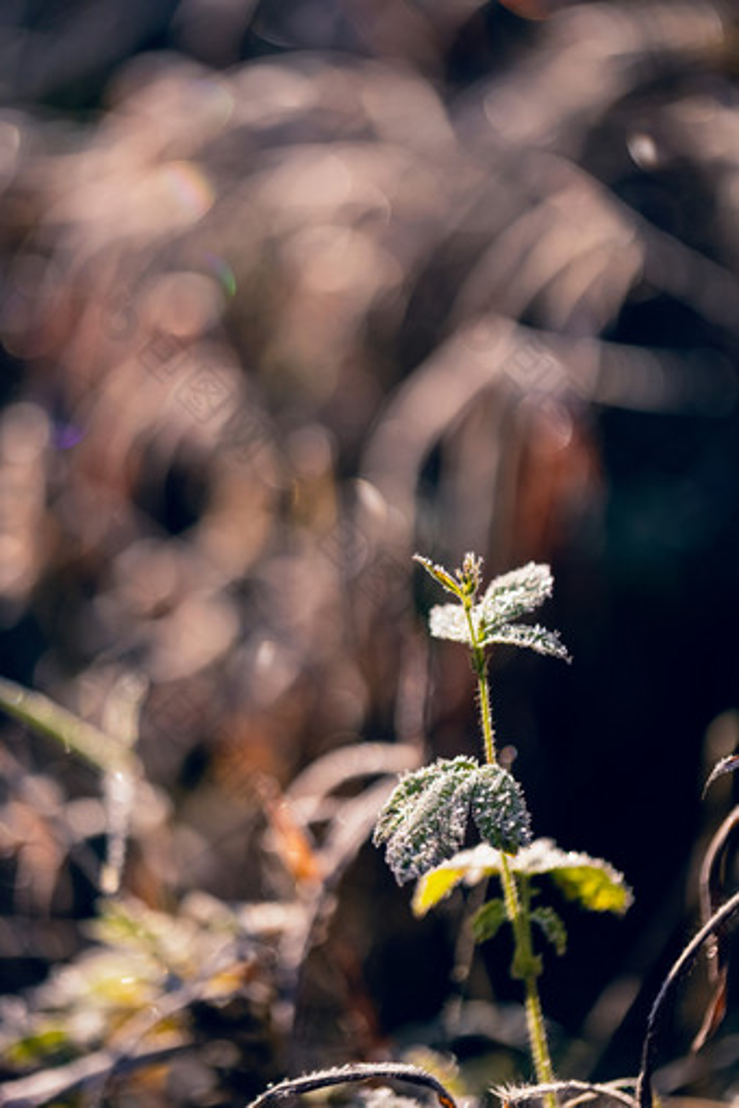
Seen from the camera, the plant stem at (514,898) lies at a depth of 42 cm.
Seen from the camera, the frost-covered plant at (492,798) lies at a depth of 39 cm.
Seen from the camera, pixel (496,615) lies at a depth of 41 cm.
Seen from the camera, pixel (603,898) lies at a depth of 44 cm.
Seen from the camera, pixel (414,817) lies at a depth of 39 cm.
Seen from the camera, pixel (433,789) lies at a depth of 39 cm.
